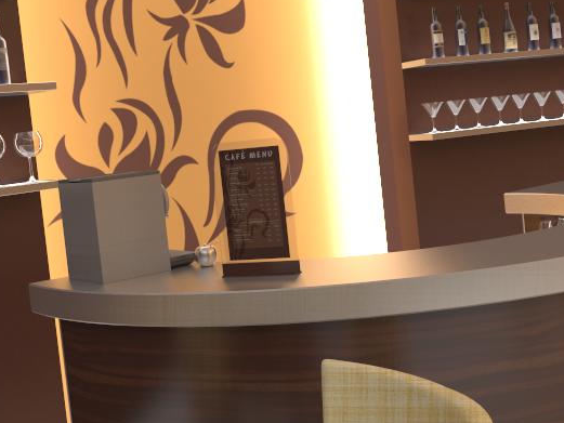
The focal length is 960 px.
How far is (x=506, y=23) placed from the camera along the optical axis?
18.4 feet

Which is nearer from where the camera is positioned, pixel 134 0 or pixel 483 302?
pixel 483 302

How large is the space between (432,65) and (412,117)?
33 centimetres

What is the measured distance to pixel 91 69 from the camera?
533 centimetres

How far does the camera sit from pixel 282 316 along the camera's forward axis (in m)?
2.68

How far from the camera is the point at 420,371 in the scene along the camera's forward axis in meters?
2.70

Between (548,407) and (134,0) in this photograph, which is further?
(134,0)

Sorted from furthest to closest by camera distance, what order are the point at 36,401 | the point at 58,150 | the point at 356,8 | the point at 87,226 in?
1. the point at 356,8
2. the point at 58,150
3. the point at 36,401
4. the point at 87,226

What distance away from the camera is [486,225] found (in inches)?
228

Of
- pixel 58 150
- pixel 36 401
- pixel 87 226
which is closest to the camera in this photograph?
pixel 87 226

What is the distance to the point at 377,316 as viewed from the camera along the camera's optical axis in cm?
264

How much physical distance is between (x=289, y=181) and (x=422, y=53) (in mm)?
2923

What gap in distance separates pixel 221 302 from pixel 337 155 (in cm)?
357

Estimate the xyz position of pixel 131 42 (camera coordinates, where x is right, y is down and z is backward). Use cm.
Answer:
(-85, -96, -545)

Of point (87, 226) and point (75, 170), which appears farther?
point (75, 170)

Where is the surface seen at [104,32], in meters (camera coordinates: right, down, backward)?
(-0.99, -0.99, -5.36)

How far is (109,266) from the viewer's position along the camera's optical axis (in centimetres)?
314

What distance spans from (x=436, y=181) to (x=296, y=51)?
124cm

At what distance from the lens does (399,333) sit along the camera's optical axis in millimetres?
2687

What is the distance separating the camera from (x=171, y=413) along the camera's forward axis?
2932 millimetres

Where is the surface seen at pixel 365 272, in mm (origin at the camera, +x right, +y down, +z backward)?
(243, 176, -2796)

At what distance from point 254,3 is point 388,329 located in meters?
3.59

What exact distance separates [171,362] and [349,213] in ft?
11.4
